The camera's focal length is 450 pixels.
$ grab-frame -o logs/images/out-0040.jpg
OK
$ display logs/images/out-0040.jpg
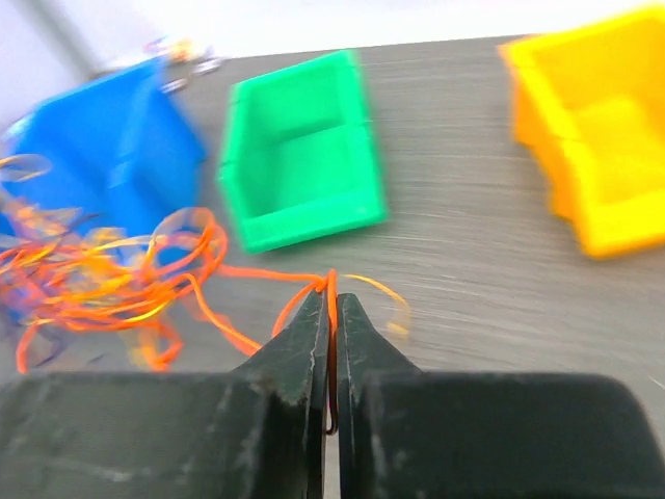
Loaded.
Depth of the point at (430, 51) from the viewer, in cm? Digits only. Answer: 53.2
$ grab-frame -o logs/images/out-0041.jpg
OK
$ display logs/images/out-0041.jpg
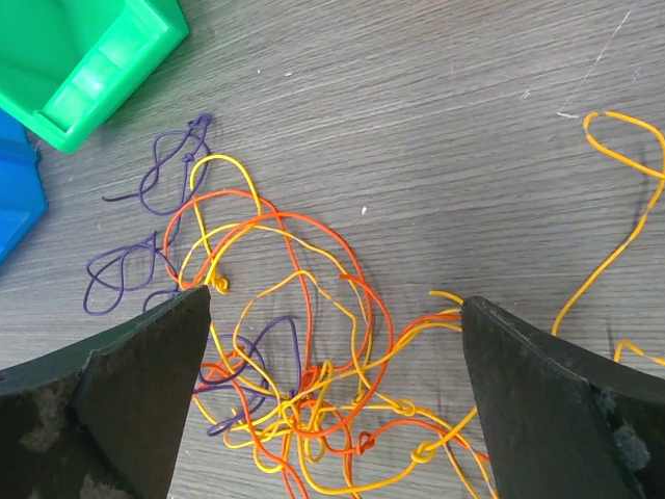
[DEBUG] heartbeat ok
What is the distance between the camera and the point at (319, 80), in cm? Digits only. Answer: 23.7
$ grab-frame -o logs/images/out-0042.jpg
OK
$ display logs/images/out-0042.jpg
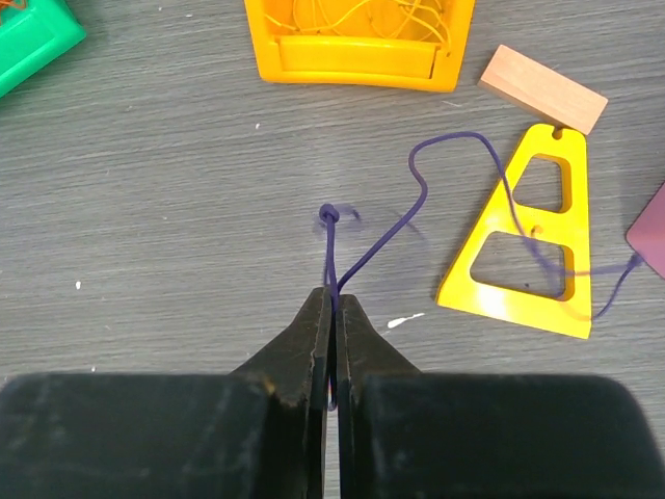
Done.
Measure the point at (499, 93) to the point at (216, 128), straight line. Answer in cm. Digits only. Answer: 18.9
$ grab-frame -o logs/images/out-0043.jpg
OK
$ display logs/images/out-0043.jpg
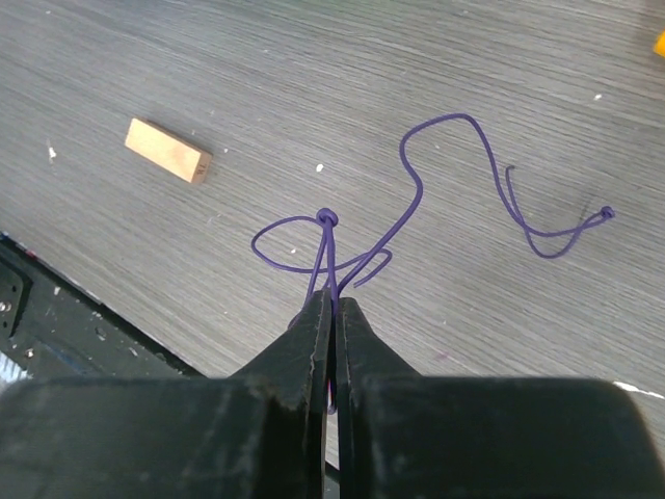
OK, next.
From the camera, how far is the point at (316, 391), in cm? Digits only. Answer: 7.6
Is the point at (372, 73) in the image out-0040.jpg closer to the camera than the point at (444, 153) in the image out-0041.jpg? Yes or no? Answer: no
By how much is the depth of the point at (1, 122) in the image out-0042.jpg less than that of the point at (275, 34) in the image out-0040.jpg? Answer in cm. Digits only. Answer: 31.1
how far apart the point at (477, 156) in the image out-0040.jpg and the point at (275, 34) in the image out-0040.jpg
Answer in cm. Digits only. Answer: 38.7
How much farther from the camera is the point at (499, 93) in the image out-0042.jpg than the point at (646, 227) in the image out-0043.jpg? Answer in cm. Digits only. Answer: 4.5
